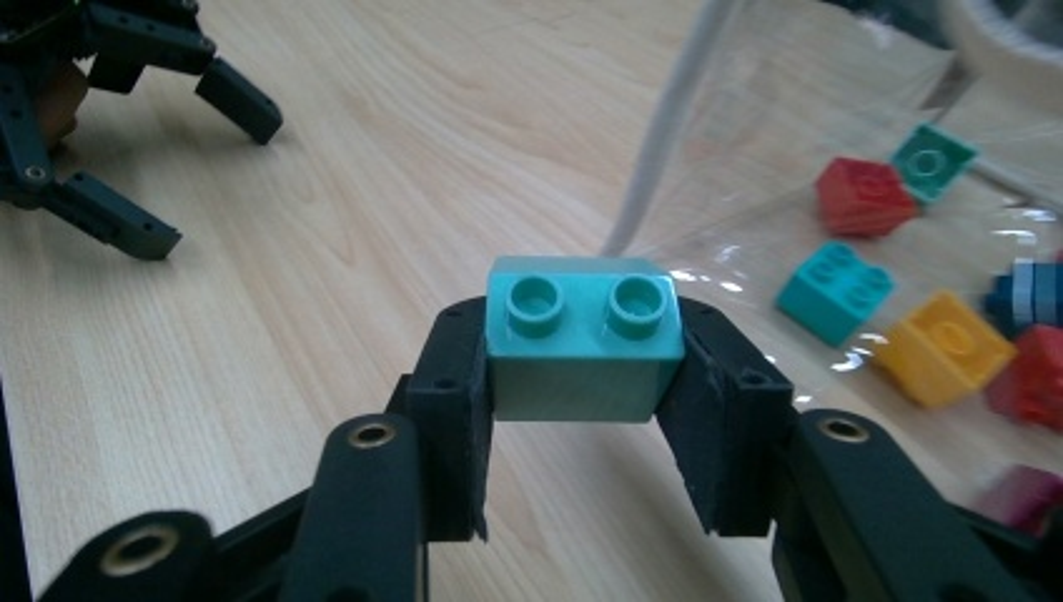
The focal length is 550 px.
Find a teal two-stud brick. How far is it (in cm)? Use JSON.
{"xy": [582, 339], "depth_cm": 9.1}
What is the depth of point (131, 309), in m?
0.214
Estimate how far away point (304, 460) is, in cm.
17.9
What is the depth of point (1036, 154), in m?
0.321
